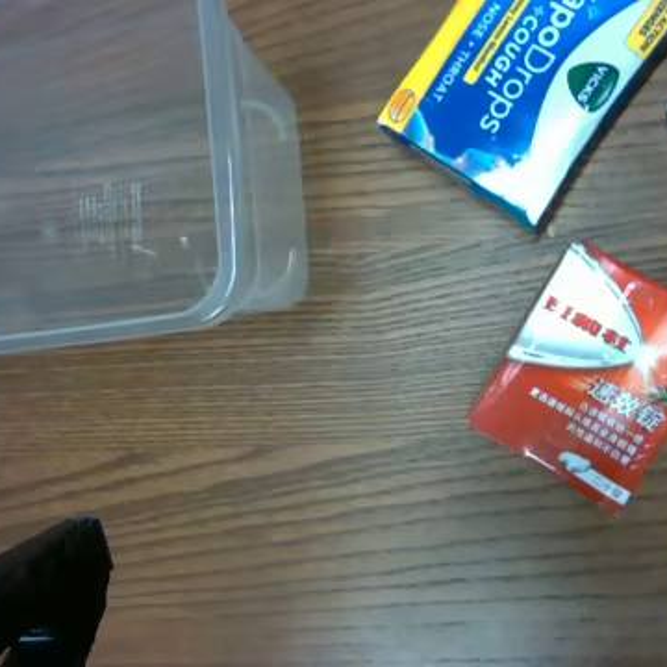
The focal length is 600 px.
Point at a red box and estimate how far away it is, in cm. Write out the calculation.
Location: (619, 345)
Endpoints: (546, 465), (657, 283)
Size in pixels = sqrt((657 - 546)^2 + (465 - 283)^2) = 213 px
Actual size: about 8.3 cm
Distance from the camera = focal length * actual size / size in pixels = 600 * 8.3 / 213 = 23.4 cm
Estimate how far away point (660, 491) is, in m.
0.26
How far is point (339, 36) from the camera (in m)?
0.29
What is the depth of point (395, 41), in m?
0.29
